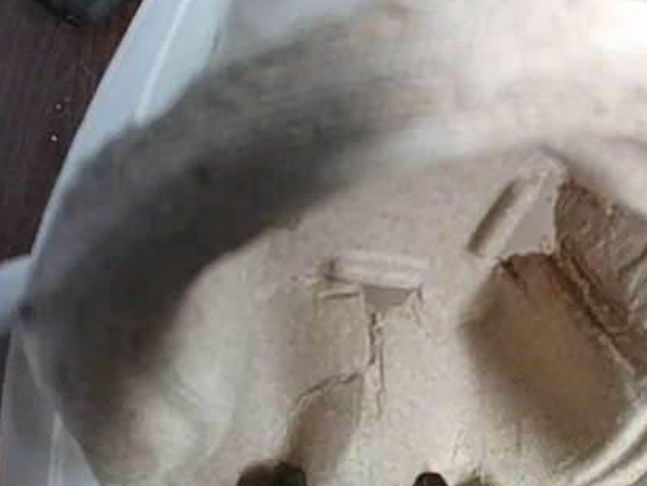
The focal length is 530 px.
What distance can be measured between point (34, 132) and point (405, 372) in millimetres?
322

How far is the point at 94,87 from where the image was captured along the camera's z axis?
0.33m

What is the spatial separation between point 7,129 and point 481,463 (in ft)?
1.18

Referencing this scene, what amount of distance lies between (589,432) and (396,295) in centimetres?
4.8

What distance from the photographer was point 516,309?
0.10 m

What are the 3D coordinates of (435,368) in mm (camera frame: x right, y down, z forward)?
(23, 26, 106)

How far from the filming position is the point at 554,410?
9.1 cm

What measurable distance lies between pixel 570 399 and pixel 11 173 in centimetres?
35.4

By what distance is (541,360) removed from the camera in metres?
0.10

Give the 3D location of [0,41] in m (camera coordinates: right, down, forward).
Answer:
(-0.241, -0.145, 0.326)

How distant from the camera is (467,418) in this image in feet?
0.33

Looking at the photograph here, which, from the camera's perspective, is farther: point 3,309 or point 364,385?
point 3,309

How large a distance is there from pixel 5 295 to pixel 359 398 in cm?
30.6

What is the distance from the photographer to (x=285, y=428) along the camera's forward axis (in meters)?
0.10

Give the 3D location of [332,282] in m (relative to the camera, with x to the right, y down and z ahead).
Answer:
(0.002, 0.008, 0.107)

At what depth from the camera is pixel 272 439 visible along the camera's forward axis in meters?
0.09

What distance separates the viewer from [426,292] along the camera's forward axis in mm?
110

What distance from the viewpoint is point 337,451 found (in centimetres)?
9.1
